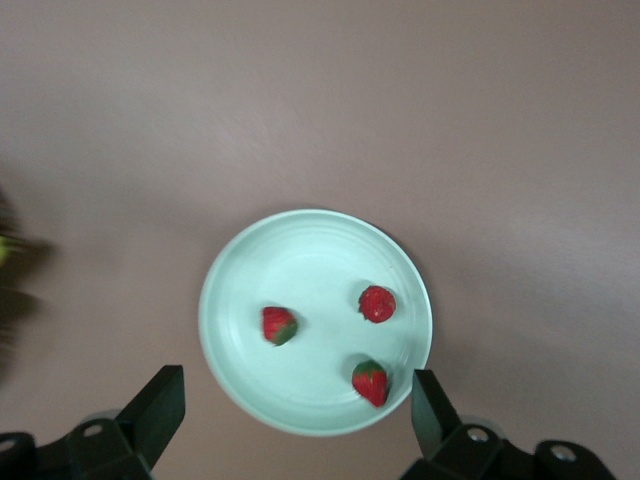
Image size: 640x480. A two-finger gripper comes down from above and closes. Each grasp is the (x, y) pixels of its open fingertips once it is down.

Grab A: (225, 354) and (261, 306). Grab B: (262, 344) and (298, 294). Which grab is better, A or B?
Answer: B

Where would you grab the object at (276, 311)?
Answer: [[254, 301], [307, 337]]

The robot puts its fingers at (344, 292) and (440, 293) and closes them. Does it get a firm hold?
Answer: Yes

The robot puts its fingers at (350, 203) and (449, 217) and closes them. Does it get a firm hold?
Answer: No

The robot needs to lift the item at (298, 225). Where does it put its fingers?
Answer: [[351, 304], [434, 306]]

